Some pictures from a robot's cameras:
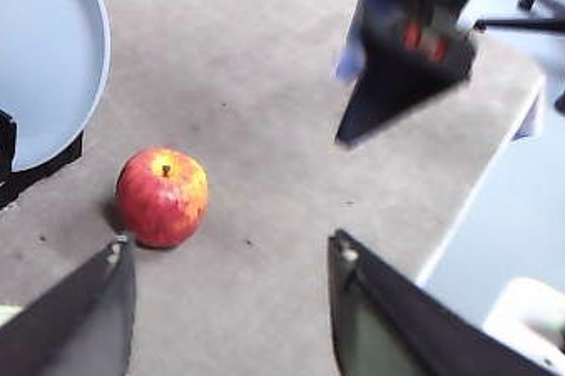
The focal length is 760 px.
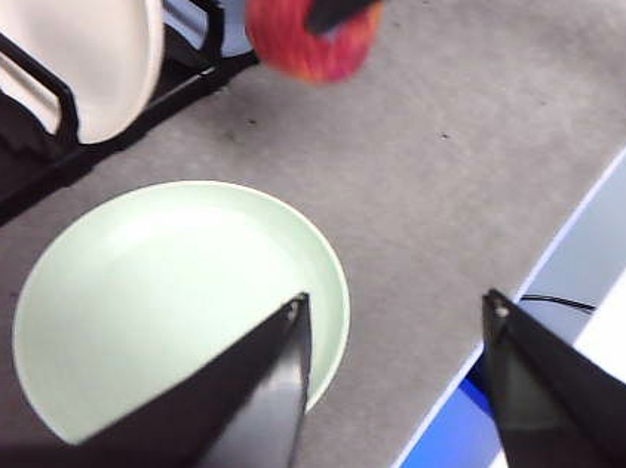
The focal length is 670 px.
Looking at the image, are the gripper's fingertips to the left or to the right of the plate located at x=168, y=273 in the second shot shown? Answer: right
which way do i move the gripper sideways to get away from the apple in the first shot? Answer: right
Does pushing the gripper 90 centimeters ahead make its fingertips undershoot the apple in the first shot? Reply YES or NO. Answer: NO
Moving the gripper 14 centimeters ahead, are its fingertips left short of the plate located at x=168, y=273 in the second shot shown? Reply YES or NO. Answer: YES
